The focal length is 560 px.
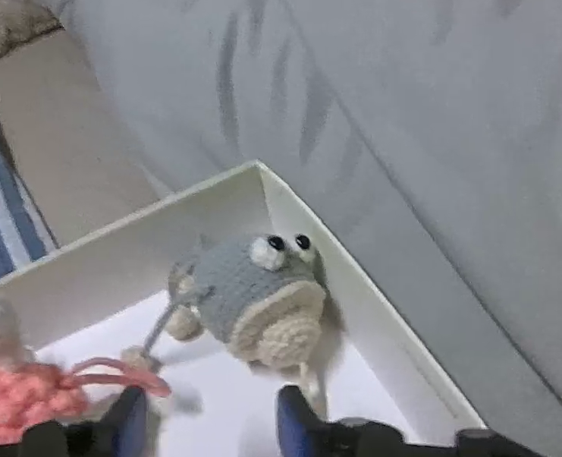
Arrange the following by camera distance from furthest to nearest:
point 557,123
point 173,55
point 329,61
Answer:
point 173,55 → point 329,61 → point 557,123

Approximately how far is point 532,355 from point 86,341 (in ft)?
0.66

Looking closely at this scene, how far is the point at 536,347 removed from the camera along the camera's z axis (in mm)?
161

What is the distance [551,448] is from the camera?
15.4 centimetres

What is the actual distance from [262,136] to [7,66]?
0.42m

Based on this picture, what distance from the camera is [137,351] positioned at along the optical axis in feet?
0.80

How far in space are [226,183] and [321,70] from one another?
0.227ft

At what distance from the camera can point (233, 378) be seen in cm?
24.1

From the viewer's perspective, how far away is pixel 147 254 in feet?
0.87

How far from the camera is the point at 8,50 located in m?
0.57

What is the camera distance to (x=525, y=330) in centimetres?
16.5

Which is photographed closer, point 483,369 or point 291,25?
point 483,369

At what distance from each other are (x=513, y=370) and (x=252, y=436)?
0.11 meters

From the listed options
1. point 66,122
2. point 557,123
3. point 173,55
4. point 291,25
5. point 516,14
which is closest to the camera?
point 557,123

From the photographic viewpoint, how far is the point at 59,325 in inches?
10.29

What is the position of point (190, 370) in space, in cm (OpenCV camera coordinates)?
(-4.0, 6.3, 24.6)

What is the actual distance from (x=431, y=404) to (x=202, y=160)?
0.606ft

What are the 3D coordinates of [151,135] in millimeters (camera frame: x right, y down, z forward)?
(-80, -58, 342)

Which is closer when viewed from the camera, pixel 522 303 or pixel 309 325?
pixel 522 303

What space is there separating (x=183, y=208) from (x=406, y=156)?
0.354ft

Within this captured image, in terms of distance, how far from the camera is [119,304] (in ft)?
0.89

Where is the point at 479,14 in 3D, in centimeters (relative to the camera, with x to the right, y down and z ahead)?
(7.7, -8.2, 19.6)

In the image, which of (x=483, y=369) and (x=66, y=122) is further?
(x=66, y=122)
